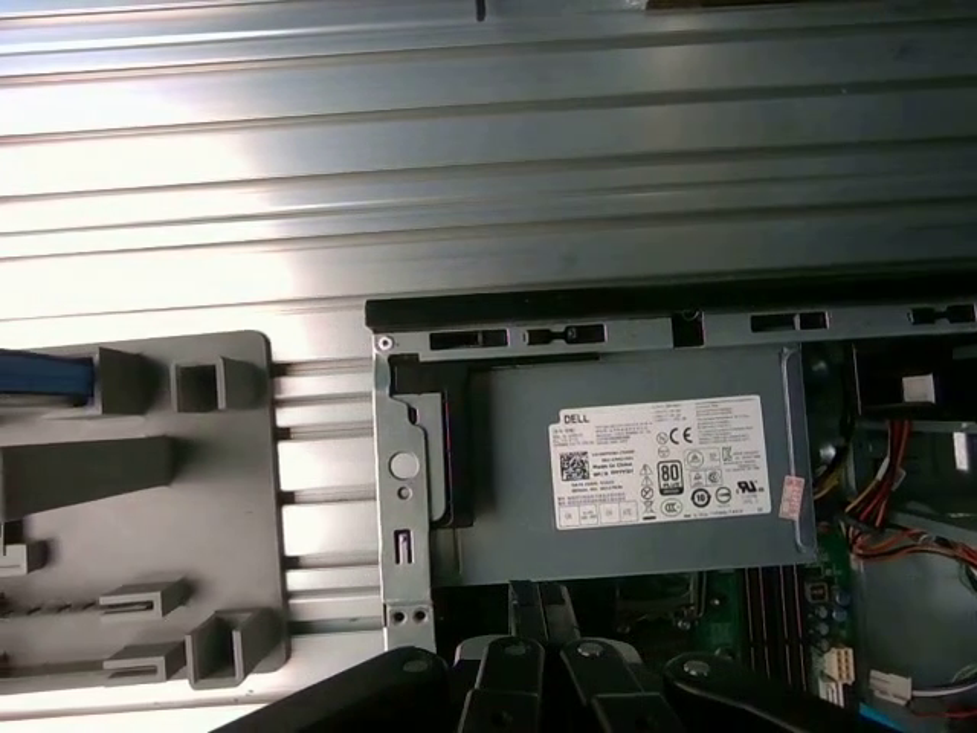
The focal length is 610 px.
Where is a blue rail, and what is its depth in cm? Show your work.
Pixel: (38, 373)
Edges: (45, 396), (49, 355)
Apparent span = sqrt((49 - 45)^2 + (396 - 355)^2) = 41 px
Actual span ≈ 2.1 cm
Distance from the camera = focal length * actual span / apparent span = 610 * 2.1 / 41 = 31.2 cm
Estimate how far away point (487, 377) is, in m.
0.22
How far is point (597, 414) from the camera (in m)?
0.22
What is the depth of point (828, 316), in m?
0.21
